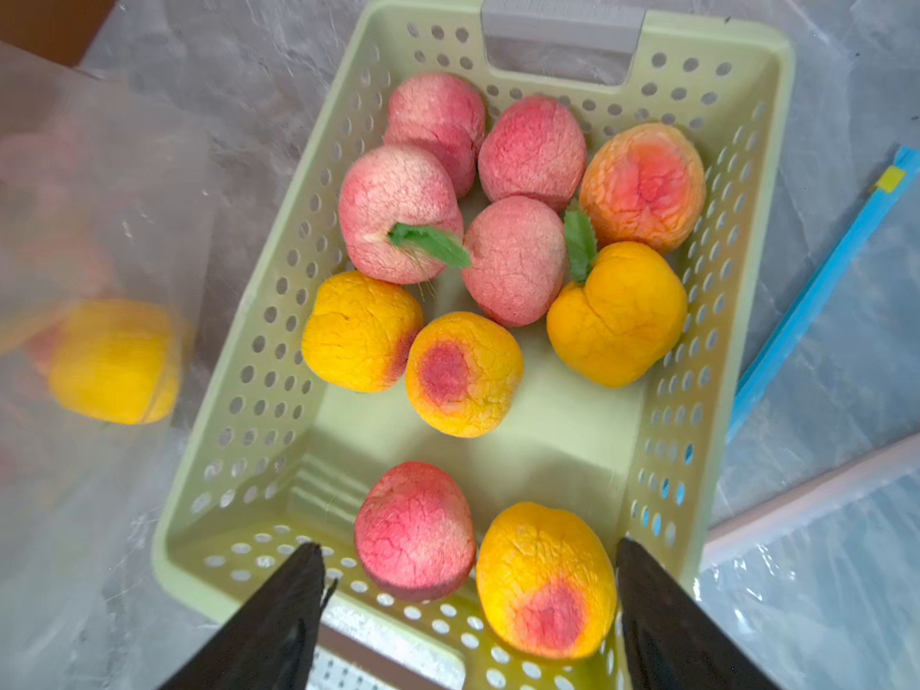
### Left or right: which direction should I push the yellow peach at <110, 363> to widen its gap from the photo's centre line?
left

### Sliding the yellow peach at <110, 363> straight sideways out of the frame, which way is the shorter trip, left or right?
left

### If the basket at <726, 200> were shoved to the left across the picture, would it head toward the middle or the edge?
the middle

